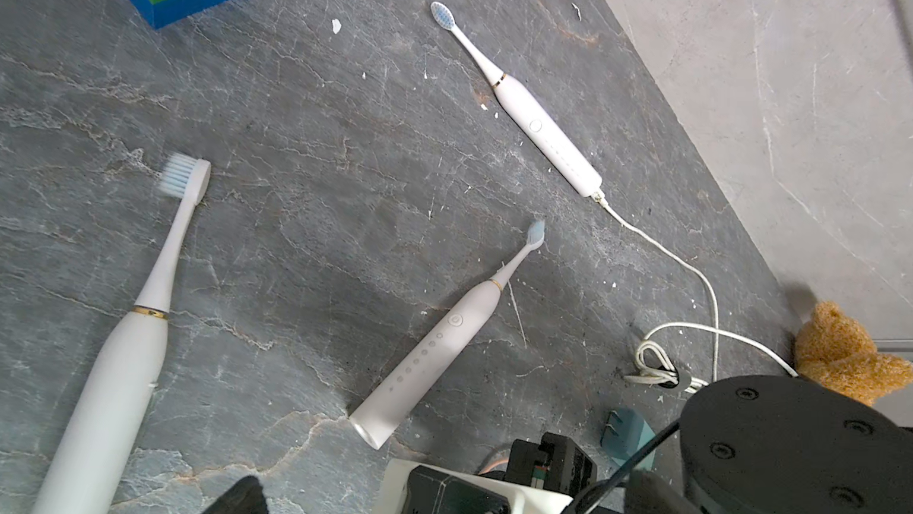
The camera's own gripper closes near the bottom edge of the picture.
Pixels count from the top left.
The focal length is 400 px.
Q1. how far sideways is the white electric toothbrush located at (412, 377) from the tool tip
Report lengths in centimeters. Return JSON. Positive means right.
A1. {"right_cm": -2.2}

Q2. how much further forward from the jaw tips to the white electric toothbrush located at (412, 377)
Report lengths in centimeters. Return JSON.
A2. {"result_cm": 12.8}

